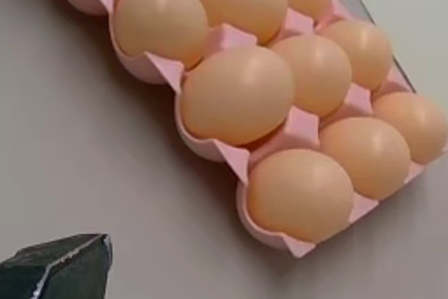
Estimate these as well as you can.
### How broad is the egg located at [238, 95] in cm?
4.5cm

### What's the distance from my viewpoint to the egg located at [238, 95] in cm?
26.9cm

